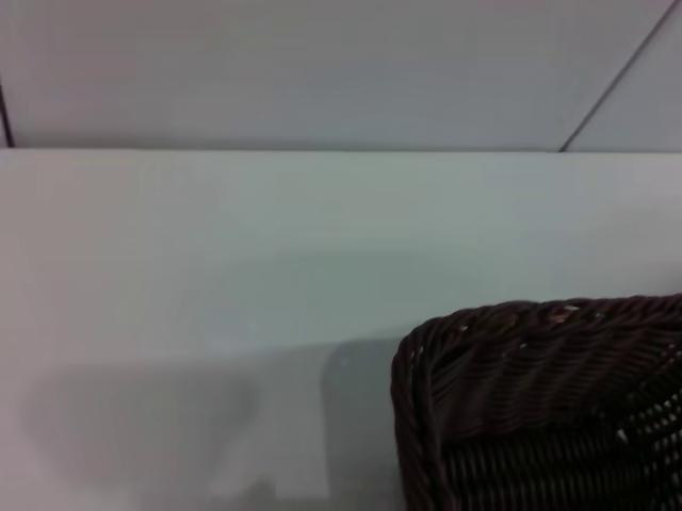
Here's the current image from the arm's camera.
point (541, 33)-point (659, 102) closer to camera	Point (541, 33).
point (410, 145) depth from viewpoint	19 inches.
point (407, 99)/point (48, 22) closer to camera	Point (48, 22).
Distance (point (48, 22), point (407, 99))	9 inches.
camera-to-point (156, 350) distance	14 inches.
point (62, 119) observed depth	15 inches.
